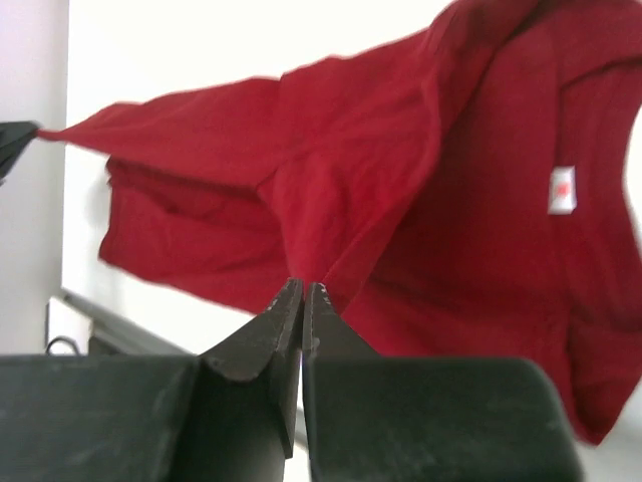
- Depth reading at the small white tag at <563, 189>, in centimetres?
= 23.4
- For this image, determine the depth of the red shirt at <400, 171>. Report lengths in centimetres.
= 29.5
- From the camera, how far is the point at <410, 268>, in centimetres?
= 29.6
